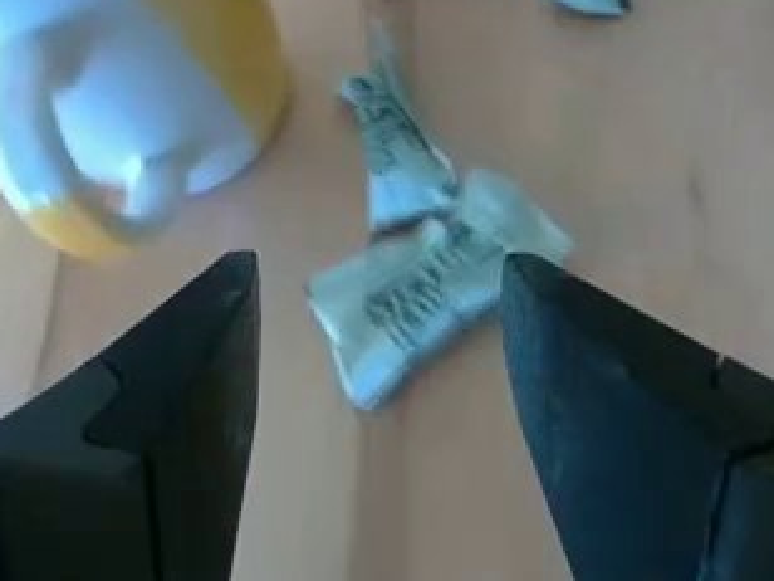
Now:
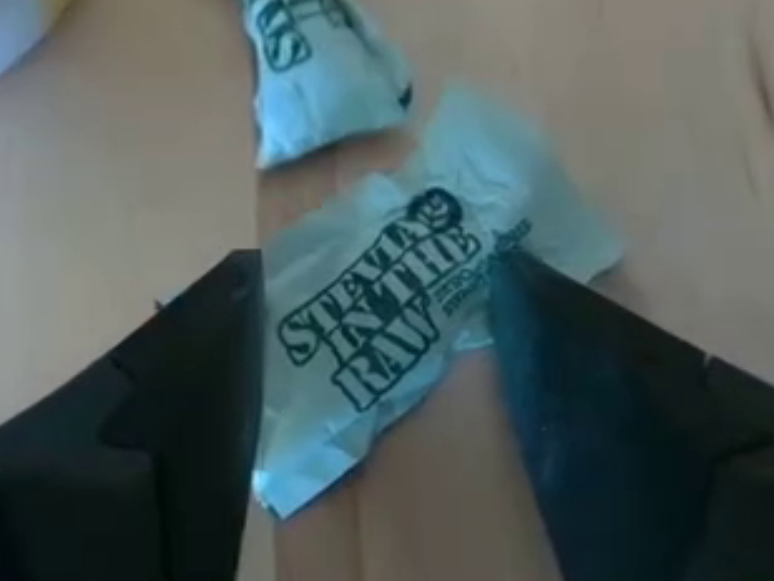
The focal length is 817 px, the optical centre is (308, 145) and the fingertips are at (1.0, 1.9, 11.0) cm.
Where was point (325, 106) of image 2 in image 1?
[405, 194]
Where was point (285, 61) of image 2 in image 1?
[382, 169]
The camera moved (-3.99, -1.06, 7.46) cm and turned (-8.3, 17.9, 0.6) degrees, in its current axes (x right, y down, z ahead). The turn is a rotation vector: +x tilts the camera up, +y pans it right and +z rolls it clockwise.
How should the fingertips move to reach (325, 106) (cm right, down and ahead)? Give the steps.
In image 1: (405, 194)
Lens distortion: small
Corrected for the turn = (405, 194) rotated by (8.3, -17.9, -0.6) degrees = (147, 75)
Parallax in x = 147 - 325 = -178 px
Pixels from centre = 147 - 308 = -161 px
Depth = (focal length * move right - pixels from centre * move ahead) / parallax = (817 * (-3.99) - (-161) * 7.46) / (-178) = (-3259.83 - (-1201.06)) / (-178) = -2058.77 / (-178) = 11.6 cm
Right of the camera = (x - centre x) * depth / focal length = (325 - 308) * 11.6 / 817 = 0.2 cm
Down from the camera = (y - centre y) * depth / focal length = (106 - 145) * 11.6 / 817 = -0.6 cm
From the fingertips = (right, down, depth) - fingertips = (0.2, -0.6, 11.6) - (1.0, 1.9, 11.0) = (-0.8, -2.5, 0.6) cm
Between the fingers? no
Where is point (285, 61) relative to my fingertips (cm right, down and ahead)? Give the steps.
In image 1: (382, 169)
Lens distortion: small
Corrected for the turn = (382, 169) rotated by (8.3, -17.9, -0.6) degrees = (122, 49)
Parallax in x = 122 - 285 = -163 px
Pixels from centre = 122 - 308 = -186 px
Depth = (focal length * move right - pixels from centre * move ahead) / parallax = (817 * (-3.99) - (-186) * 7.46) / (-163) = (-3259.83 - (-1387.56)) / (-163) = -1872.27 / (-163) = 11.5 cm
Right of the camera = (x - centre x) * depth / focal length = (285 - 308) * 11.5 / 817 = -0.3 cm
Down from the camera = (y - centre y) * depth / focal length = (61 - 145) * 11.5 / 817 = -1.2 cm
From the fingertips = (right, down, depth) - fingertips = (-0.3, -1.2, 11.5) - (1.0, 1.9, 11.0) = (-1.3, -3.1, 0.5) cm
Between the fingers? no
